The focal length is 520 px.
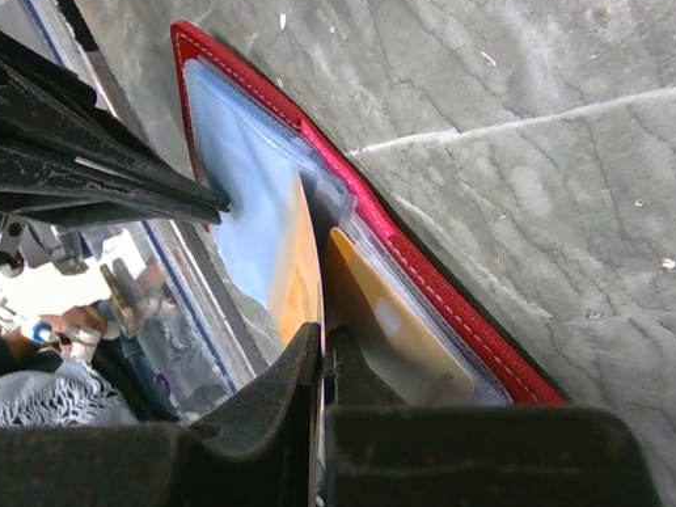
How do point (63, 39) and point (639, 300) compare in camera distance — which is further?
point (63, 39)

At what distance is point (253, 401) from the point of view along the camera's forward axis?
0.289 feet

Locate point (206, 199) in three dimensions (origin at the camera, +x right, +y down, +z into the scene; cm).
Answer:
(-4.7, -1.9, 18.7)

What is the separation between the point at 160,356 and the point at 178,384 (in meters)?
0.059

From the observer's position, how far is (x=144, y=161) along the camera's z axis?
177 millimetres

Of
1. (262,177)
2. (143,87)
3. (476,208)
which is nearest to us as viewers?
(476,208)

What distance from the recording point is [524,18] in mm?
81

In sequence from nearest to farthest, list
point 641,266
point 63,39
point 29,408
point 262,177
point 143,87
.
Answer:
point 641,266, point 262,177, point 143,87, point 63,39, point 29,408

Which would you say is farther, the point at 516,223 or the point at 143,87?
the point at 143,87

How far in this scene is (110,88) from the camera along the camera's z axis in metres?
0.312

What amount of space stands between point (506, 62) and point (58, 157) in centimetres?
14.3

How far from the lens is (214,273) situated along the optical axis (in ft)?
0.981

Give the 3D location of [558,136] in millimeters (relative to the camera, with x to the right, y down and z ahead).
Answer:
(36, -19, 84)

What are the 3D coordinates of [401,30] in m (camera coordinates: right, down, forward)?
(0.013, -0.044, 0.103)

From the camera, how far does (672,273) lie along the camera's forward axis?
0.078 m

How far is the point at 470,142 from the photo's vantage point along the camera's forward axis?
100 millimetres

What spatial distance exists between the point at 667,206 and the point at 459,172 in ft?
0.133

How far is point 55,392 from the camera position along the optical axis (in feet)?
3.328

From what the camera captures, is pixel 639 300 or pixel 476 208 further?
pixel 476 208

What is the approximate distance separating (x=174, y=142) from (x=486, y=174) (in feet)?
0.609

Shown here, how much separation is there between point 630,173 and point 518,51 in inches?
1.05

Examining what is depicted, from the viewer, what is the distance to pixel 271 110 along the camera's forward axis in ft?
0.488

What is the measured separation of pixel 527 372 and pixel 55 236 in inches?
40.46
